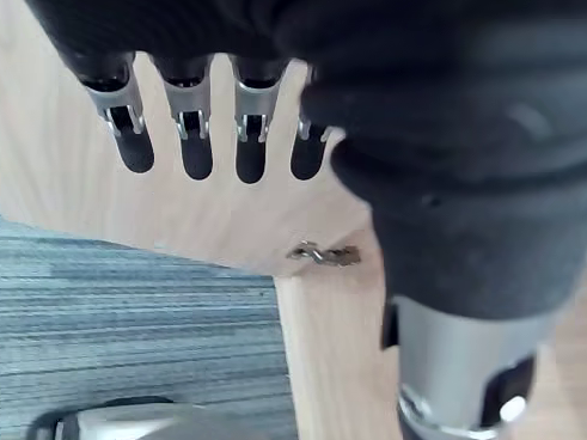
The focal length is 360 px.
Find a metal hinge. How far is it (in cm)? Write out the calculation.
Position in the image: (346, 256)
Opposite edges: (291, 251), (360, 257)
Span in pixels = sqrt((360 - 291)^2 + (257 - 251)^2) = 69 px
Physical span: about 10.4 cm
Distance = focal length * physical span / span in pixels = 360 * 10.4 / 69 = 54.3 cm
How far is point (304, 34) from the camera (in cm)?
5.1
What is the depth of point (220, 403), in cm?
56.6
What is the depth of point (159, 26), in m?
0.069
